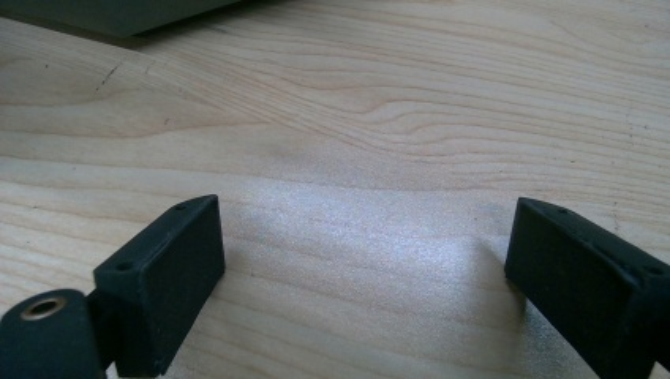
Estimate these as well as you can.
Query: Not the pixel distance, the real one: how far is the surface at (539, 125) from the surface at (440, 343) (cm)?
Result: 4.9 cm
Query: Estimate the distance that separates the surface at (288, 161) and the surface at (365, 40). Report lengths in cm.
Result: 3.9 cm
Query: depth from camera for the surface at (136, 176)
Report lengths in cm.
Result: 6.2 cm
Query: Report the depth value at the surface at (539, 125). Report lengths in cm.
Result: 7.0 cm
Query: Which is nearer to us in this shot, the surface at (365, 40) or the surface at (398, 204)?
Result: The surface at (398, 204)
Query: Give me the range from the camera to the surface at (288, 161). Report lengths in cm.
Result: 6.4 cm
